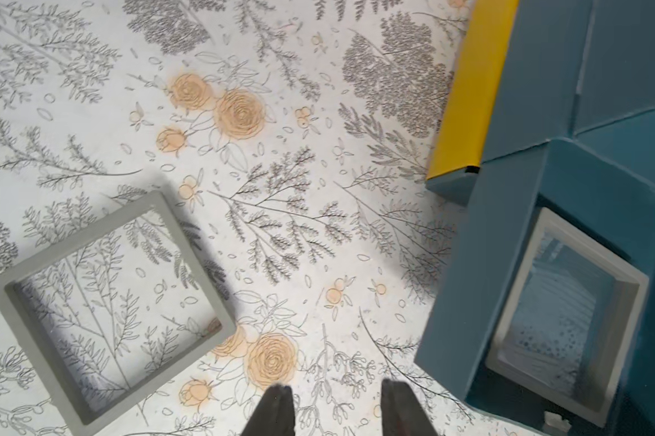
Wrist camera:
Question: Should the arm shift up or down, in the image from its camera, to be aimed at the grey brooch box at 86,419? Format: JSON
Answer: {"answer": "down"}

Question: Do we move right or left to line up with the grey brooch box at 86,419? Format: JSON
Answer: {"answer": "left"}

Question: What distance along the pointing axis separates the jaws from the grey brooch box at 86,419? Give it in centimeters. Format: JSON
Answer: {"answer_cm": 8.7}

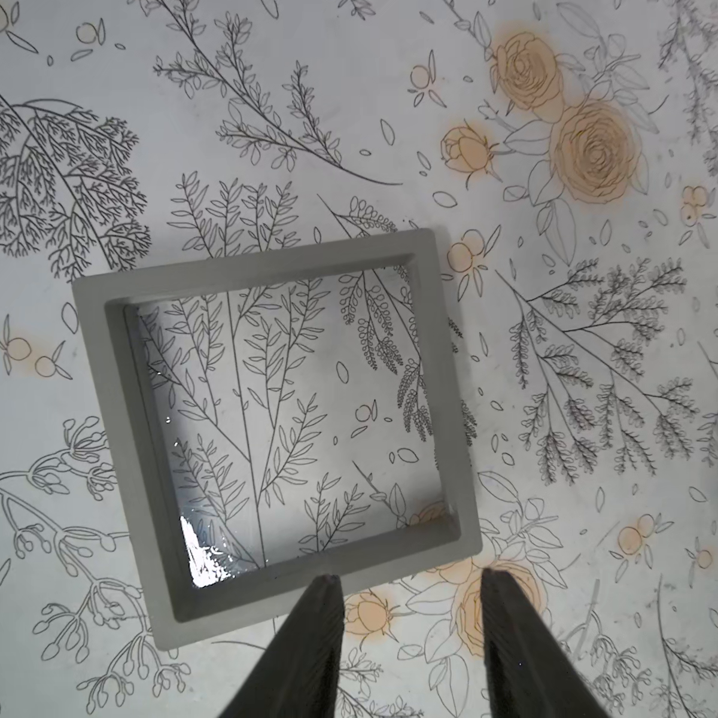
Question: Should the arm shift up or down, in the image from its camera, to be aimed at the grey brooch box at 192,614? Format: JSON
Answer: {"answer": "down"}

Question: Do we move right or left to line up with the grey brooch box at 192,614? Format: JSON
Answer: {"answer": "left"}

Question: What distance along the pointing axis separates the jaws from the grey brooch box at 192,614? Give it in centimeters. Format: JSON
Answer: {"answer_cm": 1.8}

